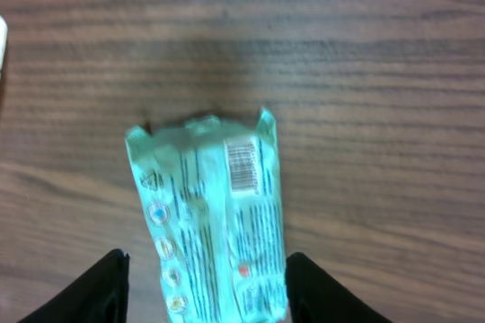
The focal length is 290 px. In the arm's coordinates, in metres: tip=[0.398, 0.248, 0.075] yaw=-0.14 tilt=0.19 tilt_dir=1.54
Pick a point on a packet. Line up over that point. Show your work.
Packet: at (208, 197)
Where the gripper would land: (217, 205)
Error right in the picture ≈ -0.005 m
Error up in the picture ≈ 0.003 m
Picture right, in the arm's axes = (cos(yaw), sin(yaw)) = (cos(-0.14), sin(-0.14)) = (0.990, -0.140)
Picture up, in the arm's axes = (-sin(yaw), cos(yaw)) = (0.140, 0.990)
Move = error right × picture right + error up × picture up = -0.005 × (0.990, -0.140) + 0.003 × (0.140, 0.990) = (-0.005, 0.004) m
Goal = tip + move = (0.398, 0.248) + (-0.005, 0.004) = (0.393, 0.252) m
Distance to move = √((-0.005)² + 0.004²) = 0.006 m
Already lined up (within 0.02 m)? 0.006 < 0.02, so yes
